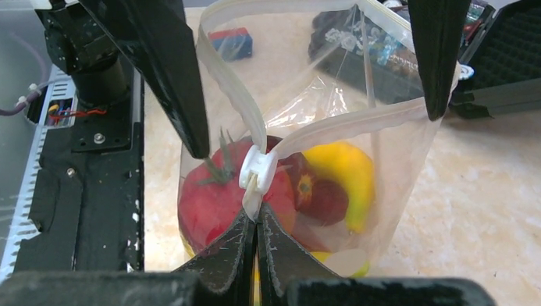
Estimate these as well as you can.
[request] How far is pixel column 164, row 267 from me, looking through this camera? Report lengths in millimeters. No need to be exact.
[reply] 334 mm
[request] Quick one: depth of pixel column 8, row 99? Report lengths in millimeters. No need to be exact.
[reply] 455 mm
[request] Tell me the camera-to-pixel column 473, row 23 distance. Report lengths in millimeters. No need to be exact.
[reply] 571 mm
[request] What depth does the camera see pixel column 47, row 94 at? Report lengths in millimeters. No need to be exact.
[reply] 470 mm
